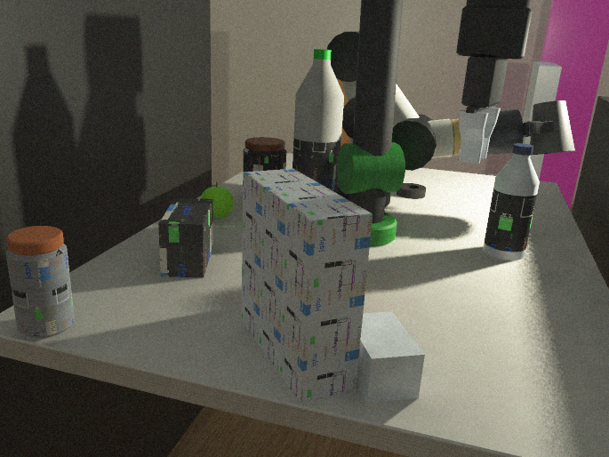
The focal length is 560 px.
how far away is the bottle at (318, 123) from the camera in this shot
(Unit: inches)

Roughly 39.3 in

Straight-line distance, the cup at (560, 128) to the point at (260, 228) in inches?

Roughly 26.9 in

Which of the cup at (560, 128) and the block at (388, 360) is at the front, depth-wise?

The block

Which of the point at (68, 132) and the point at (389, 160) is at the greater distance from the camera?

The point at (68, 132)

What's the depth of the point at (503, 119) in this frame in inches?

Roughly 40.8 in

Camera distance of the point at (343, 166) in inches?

Roughly 38.1 in

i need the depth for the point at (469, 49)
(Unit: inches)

Roughly 24.0 in

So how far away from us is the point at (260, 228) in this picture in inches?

Roughly 24.0 in

